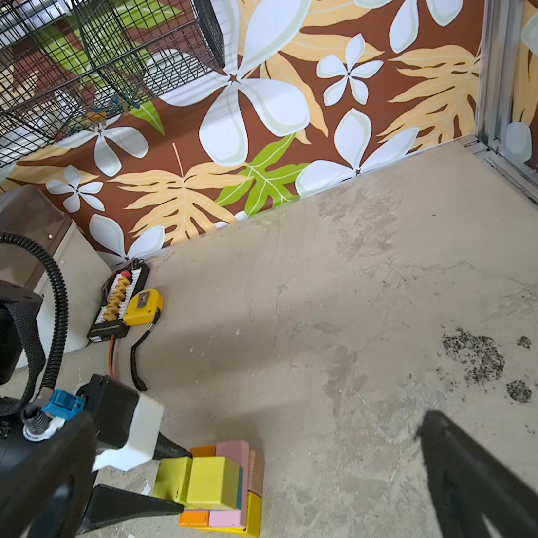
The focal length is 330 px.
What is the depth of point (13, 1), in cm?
39.3
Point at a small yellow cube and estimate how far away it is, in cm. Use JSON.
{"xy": [216, 472], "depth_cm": 26.1}
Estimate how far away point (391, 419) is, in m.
0.320
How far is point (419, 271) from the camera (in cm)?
41.5
